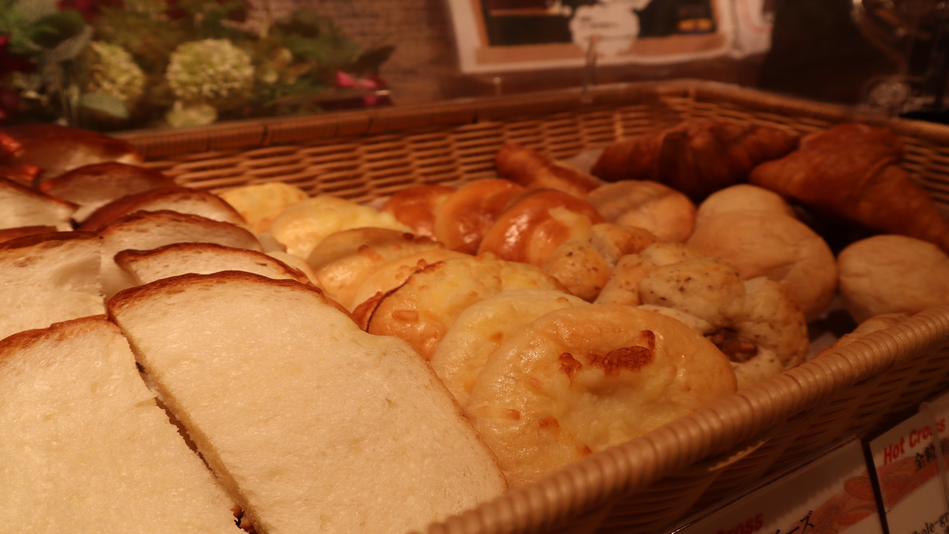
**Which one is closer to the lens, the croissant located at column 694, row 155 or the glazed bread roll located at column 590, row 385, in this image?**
the glazed bread roll

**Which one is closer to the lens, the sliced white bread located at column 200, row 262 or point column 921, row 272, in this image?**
the sliced white bread located at column 200, row 262

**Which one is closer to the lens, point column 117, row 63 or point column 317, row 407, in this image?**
point column 317, row 407

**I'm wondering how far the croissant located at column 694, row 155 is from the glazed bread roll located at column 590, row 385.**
about 26.8 cm

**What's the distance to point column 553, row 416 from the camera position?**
about 25.0 cm

